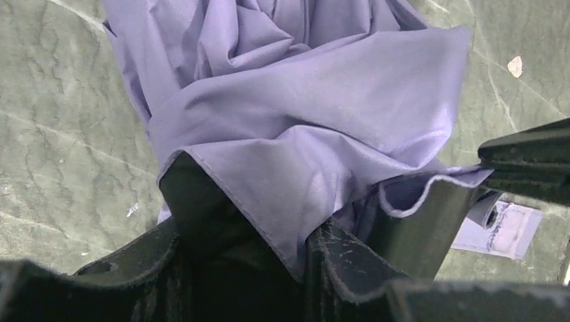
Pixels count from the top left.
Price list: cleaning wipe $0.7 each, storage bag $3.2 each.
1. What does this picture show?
Black gripper parts are up against a bunched piece of lavender fabric on a veined grey-green surface.
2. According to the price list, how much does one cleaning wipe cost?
$0.7
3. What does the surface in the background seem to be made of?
Stone or stone-look tile
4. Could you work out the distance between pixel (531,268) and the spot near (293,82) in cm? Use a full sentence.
The distance separating pixel (531,268) and the spot near (293,82) is roughly 22.0 centimeters.
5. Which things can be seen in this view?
A bunched lavender fabric item, a lavender strap end, black gripper parts and a grey-green veined surface.
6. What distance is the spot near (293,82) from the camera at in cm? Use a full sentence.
From the lens, the spot near (293,82) is about 8.7 centimeters away.
